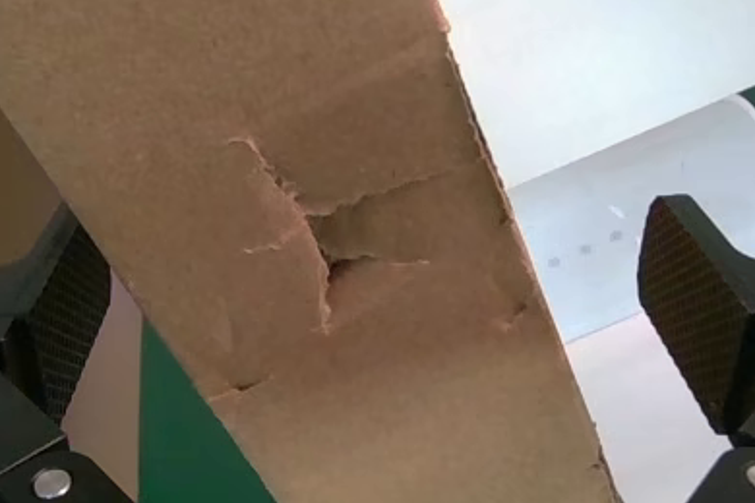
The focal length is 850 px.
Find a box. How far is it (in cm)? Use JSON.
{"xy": [194, 22], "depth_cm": 9.9}
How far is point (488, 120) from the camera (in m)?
0.388
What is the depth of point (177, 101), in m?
0.103
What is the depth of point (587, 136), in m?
0.401
